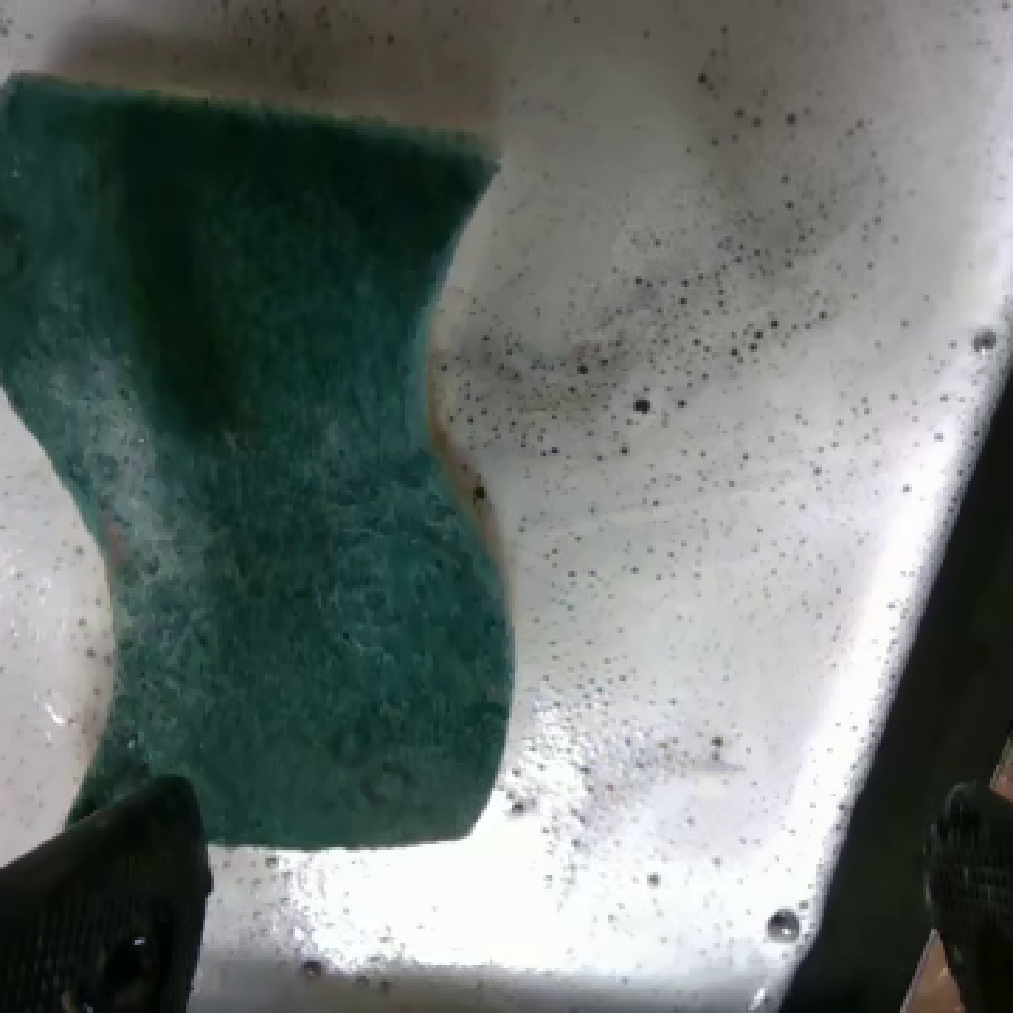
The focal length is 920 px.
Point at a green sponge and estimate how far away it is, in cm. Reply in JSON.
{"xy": [215, 237], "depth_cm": 12.9}
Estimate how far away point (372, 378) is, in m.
0.14
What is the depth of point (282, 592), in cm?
14.7
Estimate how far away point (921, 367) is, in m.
0.17
